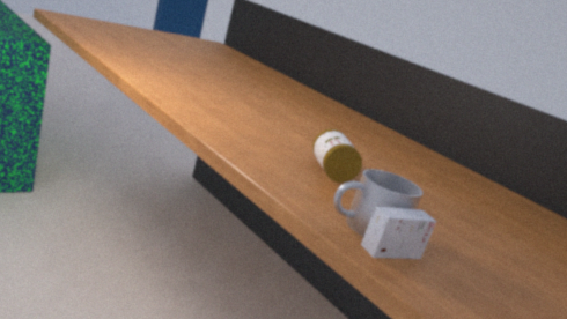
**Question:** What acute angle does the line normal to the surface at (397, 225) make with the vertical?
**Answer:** 90 deg

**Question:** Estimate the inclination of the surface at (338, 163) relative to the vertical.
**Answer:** 0 deg

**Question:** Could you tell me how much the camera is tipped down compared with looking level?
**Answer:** 18 deg

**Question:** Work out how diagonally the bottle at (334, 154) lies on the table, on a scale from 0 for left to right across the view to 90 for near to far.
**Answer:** 80 deg

